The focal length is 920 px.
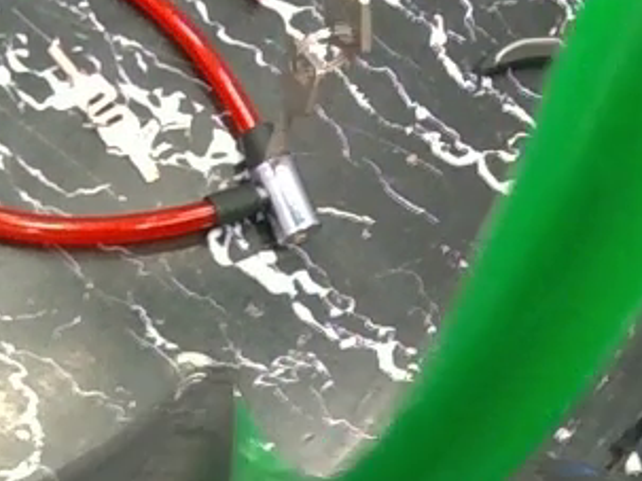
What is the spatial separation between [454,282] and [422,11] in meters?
0.174

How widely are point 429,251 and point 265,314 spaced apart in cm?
10.2

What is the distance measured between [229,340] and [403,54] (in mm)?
209

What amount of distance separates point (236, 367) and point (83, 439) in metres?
0.078

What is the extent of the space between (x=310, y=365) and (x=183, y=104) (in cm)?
15.1

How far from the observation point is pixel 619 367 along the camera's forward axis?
1.708 feet

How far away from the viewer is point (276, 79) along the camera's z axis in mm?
508

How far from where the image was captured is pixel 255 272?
46.2 centimetres

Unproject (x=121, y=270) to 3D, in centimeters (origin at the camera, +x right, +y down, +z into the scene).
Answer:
(-9.4, 1.5, 44.0)

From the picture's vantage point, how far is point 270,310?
0.458 m

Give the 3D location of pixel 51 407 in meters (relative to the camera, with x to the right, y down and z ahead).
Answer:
(-0.118, 0.074, 0.406)

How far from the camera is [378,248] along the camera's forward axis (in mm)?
490

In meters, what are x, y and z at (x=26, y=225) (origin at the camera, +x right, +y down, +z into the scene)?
(-0.133, -0.006, 0.421)

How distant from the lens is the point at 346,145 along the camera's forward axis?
0.508 metres

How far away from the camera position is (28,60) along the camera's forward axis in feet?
1.522

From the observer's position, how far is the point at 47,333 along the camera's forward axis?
418 millimetres

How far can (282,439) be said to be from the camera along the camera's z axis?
43.5cm

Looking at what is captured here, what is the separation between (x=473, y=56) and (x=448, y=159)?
3.07 inches
